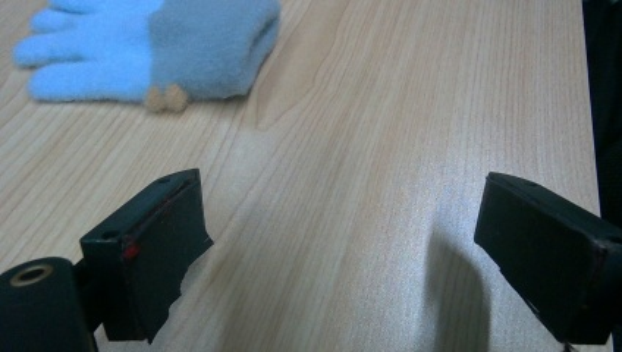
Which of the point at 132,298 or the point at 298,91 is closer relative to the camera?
the point at 132,298

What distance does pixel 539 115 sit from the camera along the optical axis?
0.133 metres

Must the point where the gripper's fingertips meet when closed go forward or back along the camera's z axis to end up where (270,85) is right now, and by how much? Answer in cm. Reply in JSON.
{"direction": "forward", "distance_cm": 3.2}

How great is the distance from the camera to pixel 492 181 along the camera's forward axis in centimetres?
8.3

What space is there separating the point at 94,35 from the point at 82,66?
0.73 inches

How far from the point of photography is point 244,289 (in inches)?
3.98

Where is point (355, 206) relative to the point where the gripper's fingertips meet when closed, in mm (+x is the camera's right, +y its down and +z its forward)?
(6, 3, 1)

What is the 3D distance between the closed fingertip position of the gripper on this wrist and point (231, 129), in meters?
0.054

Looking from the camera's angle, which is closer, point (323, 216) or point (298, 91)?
point (323, 216)

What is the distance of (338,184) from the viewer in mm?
119

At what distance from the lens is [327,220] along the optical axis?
112 millimetres

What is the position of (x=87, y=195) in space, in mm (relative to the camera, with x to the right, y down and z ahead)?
(-85, 7, 119)

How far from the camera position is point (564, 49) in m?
0.153

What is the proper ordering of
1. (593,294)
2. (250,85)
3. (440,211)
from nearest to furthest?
(593,294) < (440,211) < (250,85)

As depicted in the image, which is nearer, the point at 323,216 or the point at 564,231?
the point at 564,231

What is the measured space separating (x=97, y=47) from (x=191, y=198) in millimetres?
114

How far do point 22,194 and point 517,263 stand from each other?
0.547 ft

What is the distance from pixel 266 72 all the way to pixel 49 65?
101 millimetres

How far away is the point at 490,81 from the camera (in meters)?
0.143

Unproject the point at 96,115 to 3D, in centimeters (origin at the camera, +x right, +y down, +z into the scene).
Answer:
(-9.5, -2.7, 14.0)

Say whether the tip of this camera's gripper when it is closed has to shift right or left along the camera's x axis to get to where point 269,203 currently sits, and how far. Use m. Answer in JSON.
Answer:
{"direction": "left", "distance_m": 0.025}

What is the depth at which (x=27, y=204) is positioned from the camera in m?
0.118

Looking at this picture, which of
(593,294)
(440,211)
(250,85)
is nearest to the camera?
(593,294)

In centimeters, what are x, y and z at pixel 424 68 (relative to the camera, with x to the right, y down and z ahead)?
(5.3, -5.1, 14.8)

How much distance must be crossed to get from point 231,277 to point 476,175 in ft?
0.314

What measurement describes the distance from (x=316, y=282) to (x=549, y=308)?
2.37 inches

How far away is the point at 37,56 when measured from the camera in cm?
15.1
